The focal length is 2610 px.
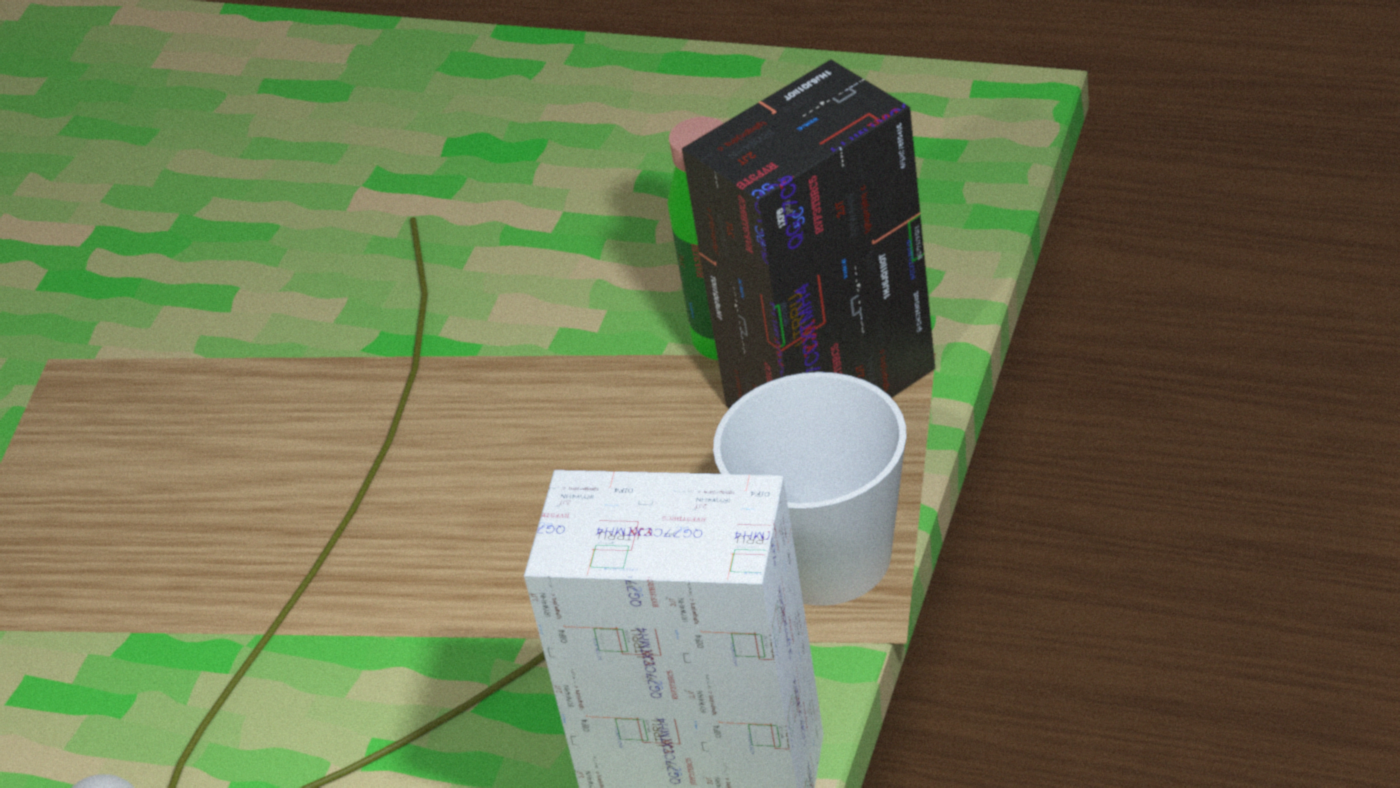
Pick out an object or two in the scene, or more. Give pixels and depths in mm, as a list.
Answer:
- cup [824, 462]: 1284 mm

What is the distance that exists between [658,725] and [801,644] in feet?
0.24

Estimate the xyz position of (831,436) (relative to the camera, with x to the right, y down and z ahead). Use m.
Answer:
(0.064, 0.021, 1.274)

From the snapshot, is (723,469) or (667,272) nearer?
(723,469)

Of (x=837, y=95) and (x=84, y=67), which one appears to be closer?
(x=837, y=95)

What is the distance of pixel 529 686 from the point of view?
124.6cm

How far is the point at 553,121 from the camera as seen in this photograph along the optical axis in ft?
5.16

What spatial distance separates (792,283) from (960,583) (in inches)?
34.65

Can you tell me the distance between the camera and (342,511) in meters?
1.35

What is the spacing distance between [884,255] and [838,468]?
0.356 ft

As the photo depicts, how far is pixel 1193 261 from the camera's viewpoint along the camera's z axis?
2346mm

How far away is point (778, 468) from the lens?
1280mm

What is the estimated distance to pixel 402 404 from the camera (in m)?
1.40

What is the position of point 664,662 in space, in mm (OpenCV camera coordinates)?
(-15, 112, 1087)

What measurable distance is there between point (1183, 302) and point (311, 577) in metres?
1.19

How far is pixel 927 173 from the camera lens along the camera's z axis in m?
1.49

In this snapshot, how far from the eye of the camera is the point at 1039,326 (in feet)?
7.58

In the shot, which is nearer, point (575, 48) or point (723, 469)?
point (723, 469)
